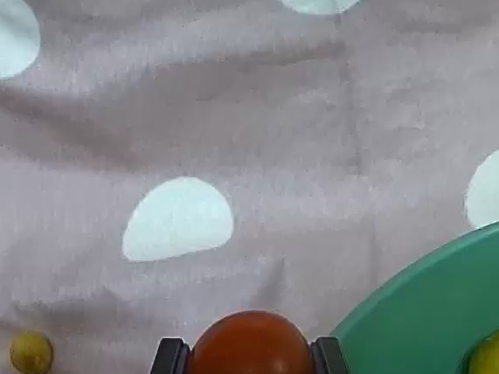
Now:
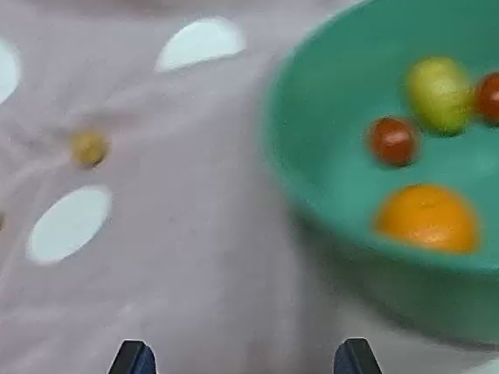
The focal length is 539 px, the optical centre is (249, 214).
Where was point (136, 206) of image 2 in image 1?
out of view
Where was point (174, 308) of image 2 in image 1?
out of view
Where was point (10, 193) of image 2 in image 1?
out of view
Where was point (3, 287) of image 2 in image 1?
out of view
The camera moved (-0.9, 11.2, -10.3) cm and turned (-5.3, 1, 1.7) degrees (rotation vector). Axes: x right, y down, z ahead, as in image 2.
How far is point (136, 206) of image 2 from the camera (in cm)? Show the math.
Same point in image 1: out of view, so can't triangulate
Depth ≈ 34.9 cm
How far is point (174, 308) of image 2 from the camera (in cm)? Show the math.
Same point in image 1: out of view, so can't triangulate
Depth ≈ 27.0 cm
